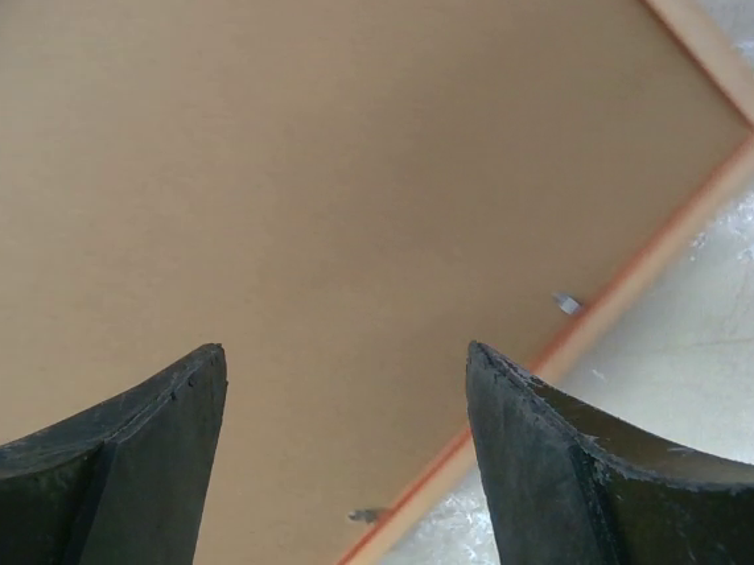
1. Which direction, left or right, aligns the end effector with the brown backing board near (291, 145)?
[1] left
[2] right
[1] left
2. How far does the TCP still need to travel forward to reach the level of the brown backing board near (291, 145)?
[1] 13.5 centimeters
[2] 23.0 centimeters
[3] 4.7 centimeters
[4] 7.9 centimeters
[1] 13.5 centimeters
